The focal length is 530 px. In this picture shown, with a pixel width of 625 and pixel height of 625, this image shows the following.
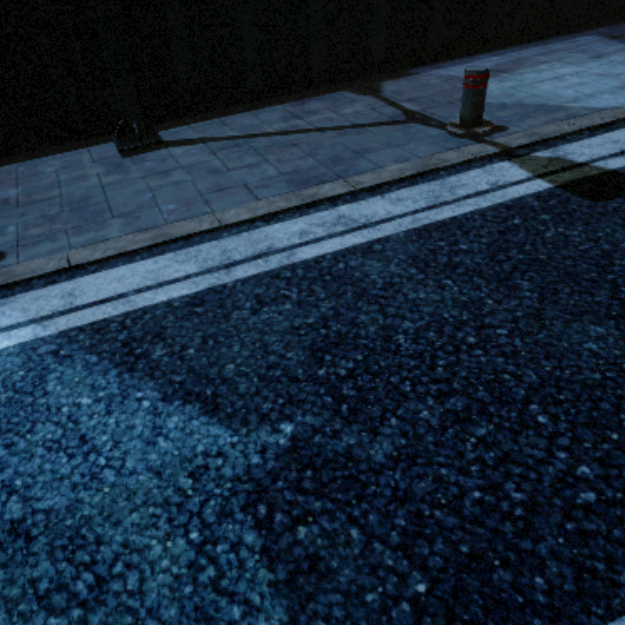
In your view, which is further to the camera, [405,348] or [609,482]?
[405,348]

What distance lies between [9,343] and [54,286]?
2.35 feet

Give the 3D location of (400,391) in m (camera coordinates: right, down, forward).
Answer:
(0.44, 0.42, 2.79)

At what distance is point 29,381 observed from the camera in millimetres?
3011

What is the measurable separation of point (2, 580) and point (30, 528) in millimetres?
237

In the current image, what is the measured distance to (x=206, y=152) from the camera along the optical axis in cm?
596

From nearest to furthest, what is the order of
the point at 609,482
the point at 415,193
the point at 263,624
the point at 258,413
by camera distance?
the point at 263,624, the point at 609,482, the point at 258,413, the point at 415,193

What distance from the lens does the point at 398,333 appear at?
319 cm

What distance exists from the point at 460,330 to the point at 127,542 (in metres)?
2.12

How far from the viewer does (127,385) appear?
2944mm

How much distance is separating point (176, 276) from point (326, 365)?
4.92 feet

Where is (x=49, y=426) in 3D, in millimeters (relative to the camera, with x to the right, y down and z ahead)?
(-1407, 613, 2708)

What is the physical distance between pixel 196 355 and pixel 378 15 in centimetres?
625

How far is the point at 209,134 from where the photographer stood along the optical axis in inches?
255

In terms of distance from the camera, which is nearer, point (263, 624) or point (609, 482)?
point (263, 624)

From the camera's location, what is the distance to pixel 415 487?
2313 millimetres

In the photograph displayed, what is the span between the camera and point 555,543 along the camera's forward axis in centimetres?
208

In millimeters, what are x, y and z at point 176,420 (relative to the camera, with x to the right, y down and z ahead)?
(-717, 567, 2704)

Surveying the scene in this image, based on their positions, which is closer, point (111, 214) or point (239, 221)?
point (239, 221)

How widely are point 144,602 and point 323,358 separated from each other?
156cm

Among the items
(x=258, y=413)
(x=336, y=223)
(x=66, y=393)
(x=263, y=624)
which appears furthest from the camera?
(x=336, y=223)

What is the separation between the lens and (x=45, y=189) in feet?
17.9

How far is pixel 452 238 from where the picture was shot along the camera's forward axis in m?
4.06
